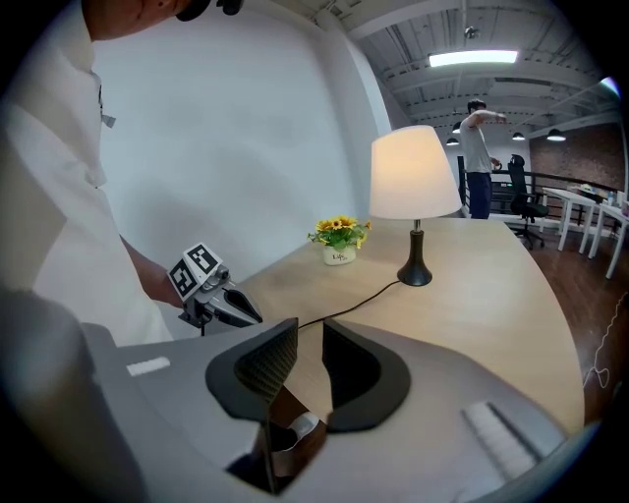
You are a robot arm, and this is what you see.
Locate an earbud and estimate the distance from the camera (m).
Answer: I can't see the earbud here.
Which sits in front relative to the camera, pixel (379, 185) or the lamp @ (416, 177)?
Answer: The lamp @ (416, 177)
